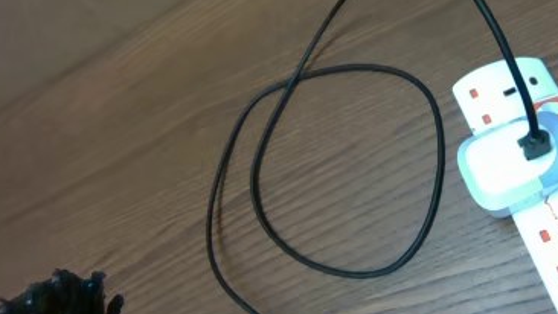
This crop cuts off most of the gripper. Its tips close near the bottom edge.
Report the distance the small white block located at (508, 160) lies ahead of the fingertips along the gripper's heading. Use a full sentence. Answer: The along-axis distance from the fingertips to the small white block located at (508, 160) works out to 186 mm.
Need to know: does aligning with the small white block located at (508, 160) require a leftward move of the jaws? Yes or no? Answer: no
